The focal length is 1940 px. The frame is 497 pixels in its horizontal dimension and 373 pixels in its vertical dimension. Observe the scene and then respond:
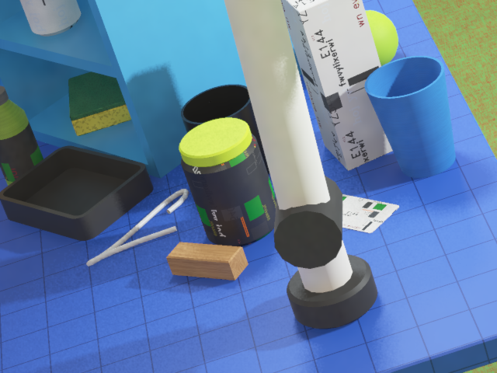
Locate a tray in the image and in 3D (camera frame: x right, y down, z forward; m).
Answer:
(76, 192), at (-0.209, 0.007, 2.354)

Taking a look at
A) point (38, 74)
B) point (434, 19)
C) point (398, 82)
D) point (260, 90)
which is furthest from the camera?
point (434, 19)

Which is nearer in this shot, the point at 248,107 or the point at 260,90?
the point at 260,90

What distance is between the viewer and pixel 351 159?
7.252 feet

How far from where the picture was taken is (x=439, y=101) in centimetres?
211.1

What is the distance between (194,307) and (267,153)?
0.253m

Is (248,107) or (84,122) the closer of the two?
(248,107)

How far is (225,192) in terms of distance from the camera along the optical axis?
2.102 meters

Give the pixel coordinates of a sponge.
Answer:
(95, 102)

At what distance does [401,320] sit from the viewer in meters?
1.937

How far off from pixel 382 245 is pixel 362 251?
0.022 metres

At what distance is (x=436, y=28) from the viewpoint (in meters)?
3.879

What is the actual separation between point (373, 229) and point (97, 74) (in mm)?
572

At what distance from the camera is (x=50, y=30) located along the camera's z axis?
7.812 feet

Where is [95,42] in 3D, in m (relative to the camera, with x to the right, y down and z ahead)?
(-0.185, -0.174, 2.338)

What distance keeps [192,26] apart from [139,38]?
0.265 feet

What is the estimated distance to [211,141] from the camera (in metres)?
2.107

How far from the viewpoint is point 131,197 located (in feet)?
7.494

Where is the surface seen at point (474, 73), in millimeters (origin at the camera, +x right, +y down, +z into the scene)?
(429, -214, 3675)
